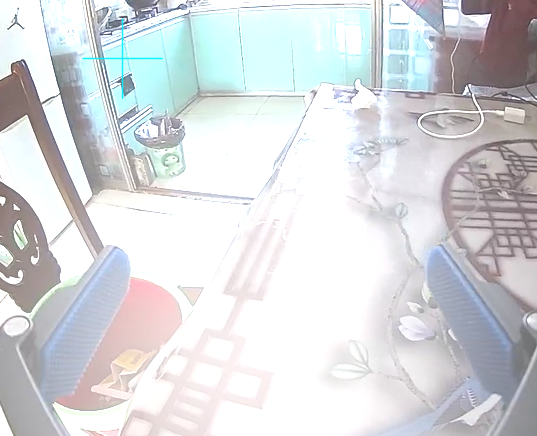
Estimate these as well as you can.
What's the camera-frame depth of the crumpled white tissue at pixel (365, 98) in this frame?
66.1 cm.
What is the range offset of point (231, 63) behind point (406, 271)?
235.5 cm.
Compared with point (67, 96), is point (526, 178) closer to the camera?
Yes.
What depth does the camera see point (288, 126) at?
234.7 cm.
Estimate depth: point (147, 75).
218.9 cm.
